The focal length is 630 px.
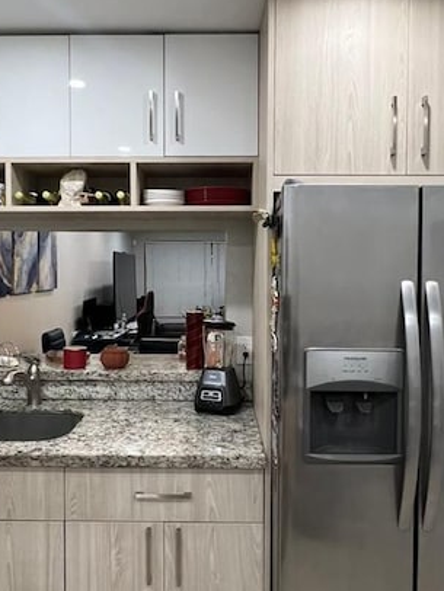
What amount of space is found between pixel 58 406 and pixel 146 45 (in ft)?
5.05

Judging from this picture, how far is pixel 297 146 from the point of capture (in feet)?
6.80

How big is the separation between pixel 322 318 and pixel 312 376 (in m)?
0.17

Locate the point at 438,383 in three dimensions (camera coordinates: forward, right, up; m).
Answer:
(1.80, 0.61, -0.25)

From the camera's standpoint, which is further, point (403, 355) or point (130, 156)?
point (130, 156)

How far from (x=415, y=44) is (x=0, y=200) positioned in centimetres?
167

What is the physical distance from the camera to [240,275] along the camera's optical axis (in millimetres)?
2798

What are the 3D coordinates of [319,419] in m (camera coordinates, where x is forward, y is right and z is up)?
(1.87, 0.29, -0.37)

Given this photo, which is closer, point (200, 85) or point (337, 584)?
point (337, 584)

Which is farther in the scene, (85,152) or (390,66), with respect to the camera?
(85,152)

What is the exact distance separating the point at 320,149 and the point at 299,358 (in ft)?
2.34

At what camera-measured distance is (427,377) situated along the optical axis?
1.82 m

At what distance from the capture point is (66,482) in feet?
6.90

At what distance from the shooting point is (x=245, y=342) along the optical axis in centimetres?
279

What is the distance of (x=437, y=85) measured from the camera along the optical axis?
81.2 inches

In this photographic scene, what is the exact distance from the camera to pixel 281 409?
6.13ft

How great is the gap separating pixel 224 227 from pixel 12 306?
1110mm

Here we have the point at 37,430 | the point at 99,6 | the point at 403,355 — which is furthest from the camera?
the point at 37,430

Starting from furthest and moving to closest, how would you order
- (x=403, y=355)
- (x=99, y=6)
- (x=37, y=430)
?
(x=37, y=430)
(x=99, y=6)
(x=403, y=355)

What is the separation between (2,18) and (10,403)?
158 centimetres

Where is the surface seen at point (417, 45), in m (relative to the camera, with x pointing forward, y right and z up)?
(2.06, 0.64, 0.82)

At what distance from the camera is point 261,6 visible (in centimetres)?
220

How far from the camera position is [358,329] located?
1834 mm
